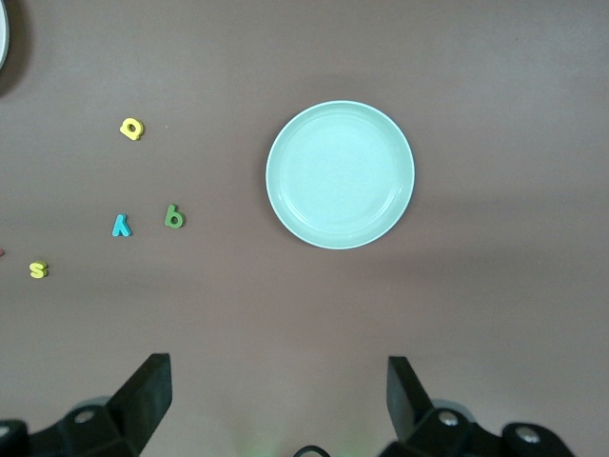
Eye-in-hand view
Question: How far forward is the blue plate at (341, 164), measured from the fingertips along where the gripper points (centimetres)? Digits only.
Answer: 35.8

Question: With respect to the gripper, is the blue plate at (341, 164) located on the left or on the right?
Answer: right

